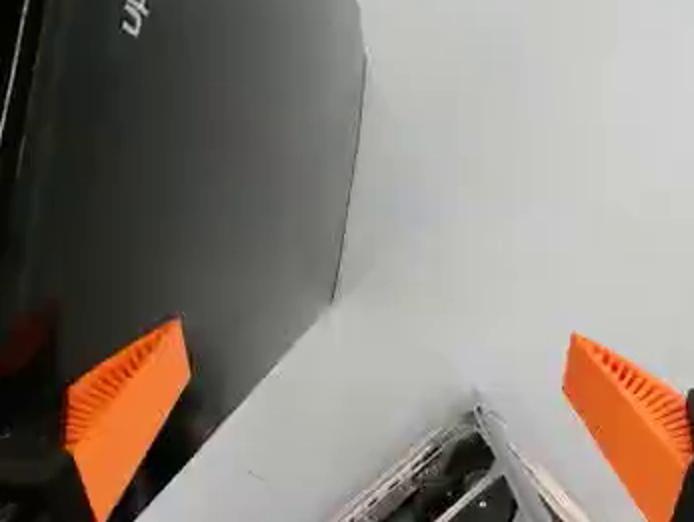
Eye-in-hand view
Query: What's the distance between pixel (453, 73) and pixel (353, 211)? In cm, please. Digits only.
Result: 32.5
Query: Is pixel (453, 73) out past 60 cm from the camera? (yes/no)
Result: yes
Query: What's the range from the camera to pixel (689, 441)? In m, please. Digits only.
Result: 0.121
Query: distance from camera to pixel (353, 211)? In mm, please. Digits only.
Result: 897
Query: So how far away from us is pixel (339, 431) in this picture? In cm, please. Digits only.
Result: 90.7
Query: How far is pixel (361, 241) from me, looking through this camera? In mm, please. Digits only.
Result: 890
